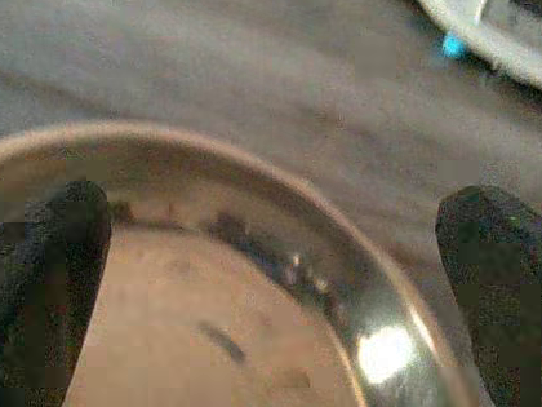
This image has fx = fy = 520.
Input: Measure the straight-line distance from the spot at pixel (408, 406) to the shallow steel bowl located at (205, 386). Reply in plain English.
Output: approx 64 mm
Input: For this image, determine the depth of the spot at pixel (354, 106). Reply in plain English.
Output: I'd estimate 274 mm.
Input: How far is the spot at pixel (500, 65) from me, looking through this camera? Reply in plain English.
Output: Maybe 366 mm.
